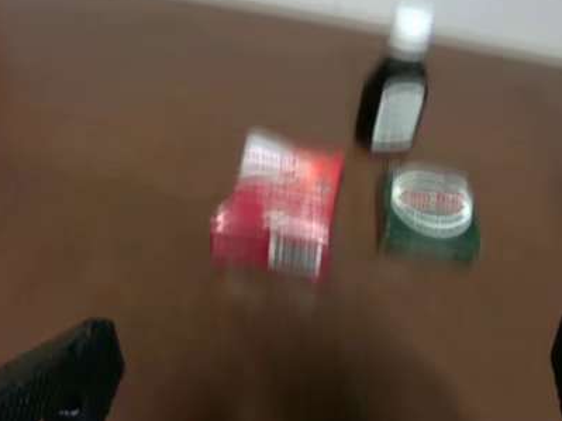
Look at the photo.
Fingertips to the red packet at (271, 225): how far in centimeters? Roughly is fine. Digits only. 17
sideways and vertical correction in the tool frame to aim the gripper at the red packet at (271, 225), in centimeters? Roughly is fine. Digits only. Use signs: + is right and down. (-3, 7)
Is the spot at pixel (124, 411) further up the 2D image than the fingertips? no
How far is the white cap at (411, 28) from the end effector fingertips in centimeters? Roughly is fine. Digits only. 27
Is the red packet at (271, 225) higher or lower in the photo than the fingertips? higher
